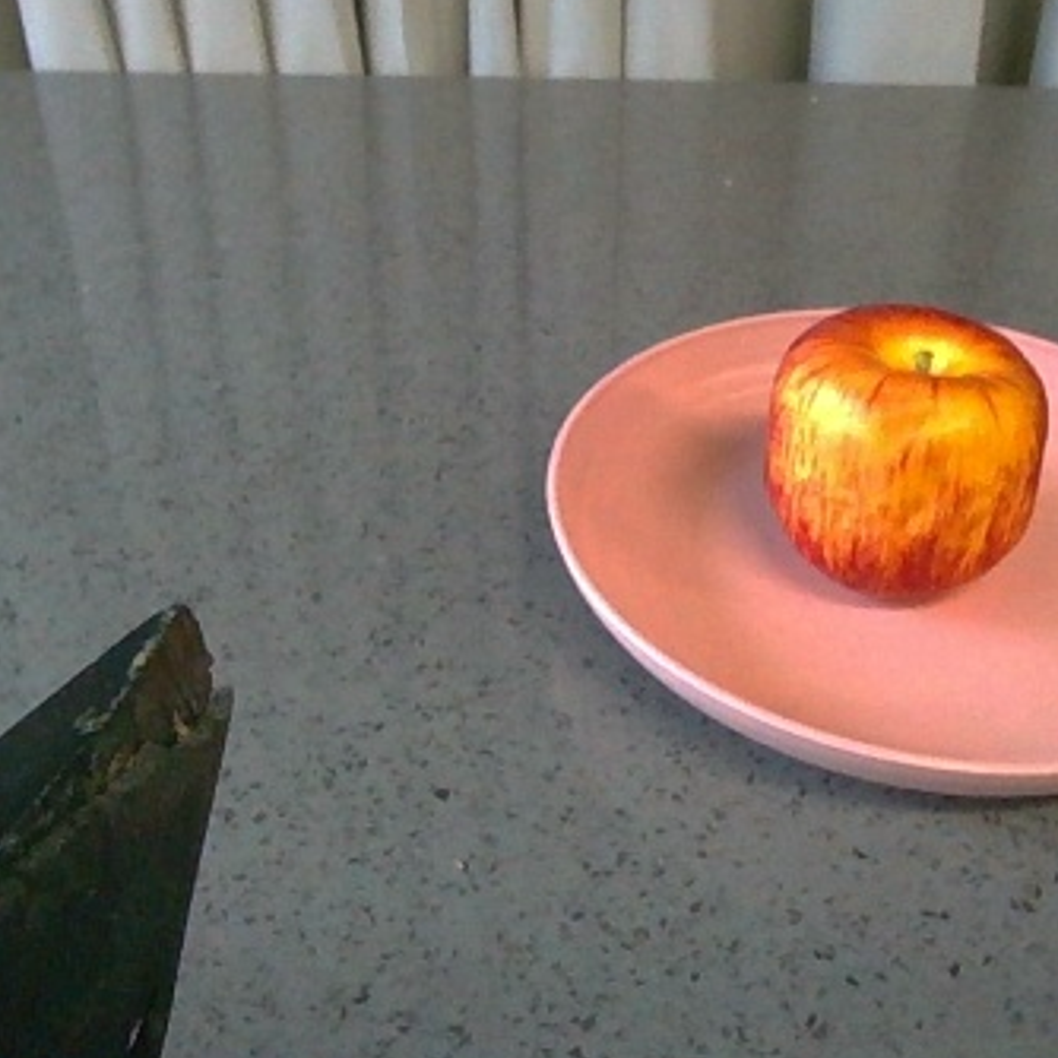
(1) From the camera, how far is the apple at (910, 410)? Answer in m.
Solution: Roughly 0.29 metres from the viewpoint.
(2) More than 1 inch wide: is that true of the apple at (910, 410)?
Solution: yes
